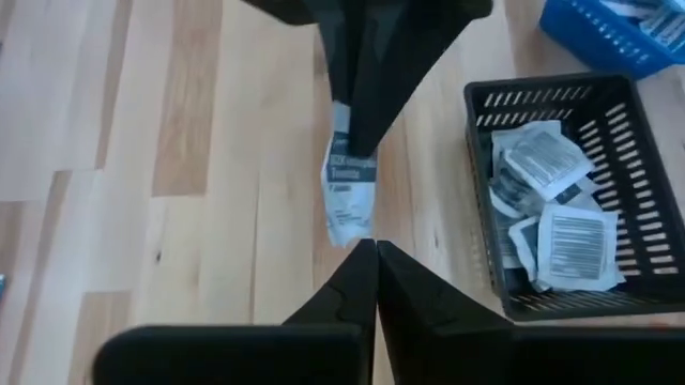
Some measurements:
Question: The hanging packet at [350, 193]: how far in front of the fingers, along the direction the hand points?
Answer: 27 millimetres

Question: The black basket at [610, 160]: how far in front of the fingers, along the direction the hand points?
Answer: 140 millimetres

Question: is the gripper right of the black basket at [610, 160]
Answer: no

